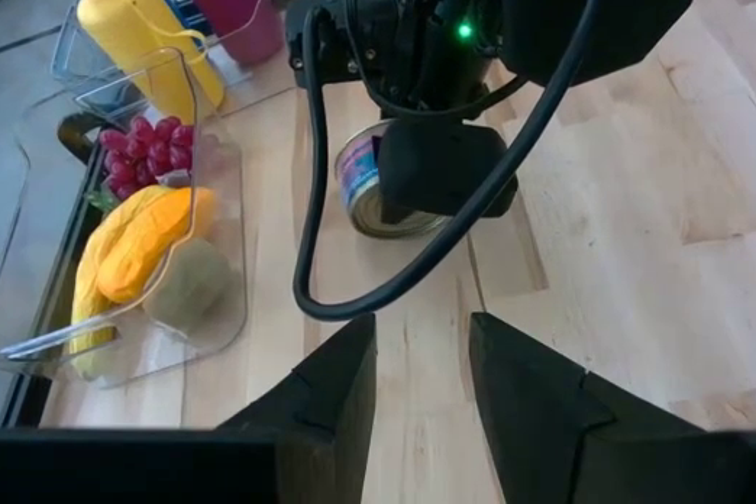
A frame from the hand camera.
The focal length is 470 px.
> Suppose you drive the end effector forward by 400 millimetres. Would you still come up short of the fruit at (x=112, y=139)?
no
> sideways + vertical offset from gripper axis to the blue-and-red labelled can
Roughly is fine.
left 27 millimetres; up 1 millimetre
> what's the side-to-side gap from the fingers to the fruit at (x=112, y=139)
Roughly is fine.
left 256 millimetres
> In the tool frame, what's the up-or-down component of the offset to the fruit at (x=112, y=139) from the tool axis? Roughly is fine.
up 4 millimetres
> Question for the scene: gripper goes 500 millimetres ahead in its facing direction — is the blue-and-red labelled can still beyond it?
no
